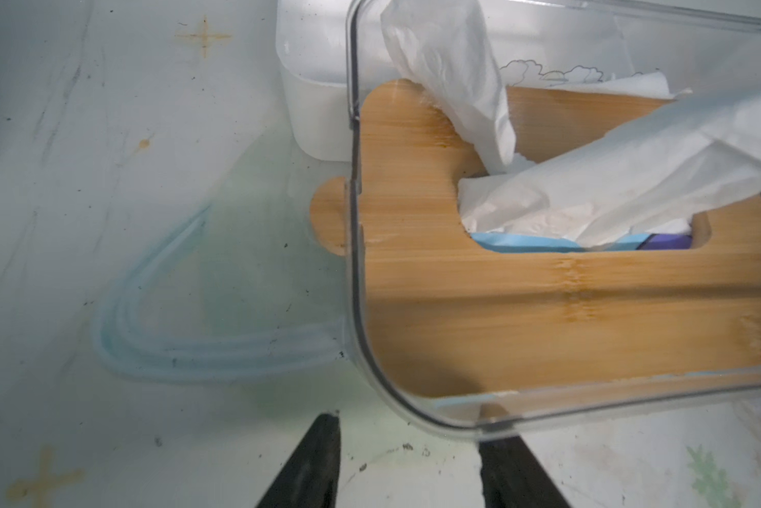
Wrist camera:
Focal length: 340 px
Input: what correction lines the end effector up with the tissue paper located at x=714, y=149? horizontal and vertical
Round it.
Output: Move 8 cm right and 6 cm up to align with the tissue paper located at x=714, y=149.
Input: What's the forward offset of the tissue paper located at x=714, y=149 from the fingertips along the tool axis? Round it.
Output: Close to 2 cm.
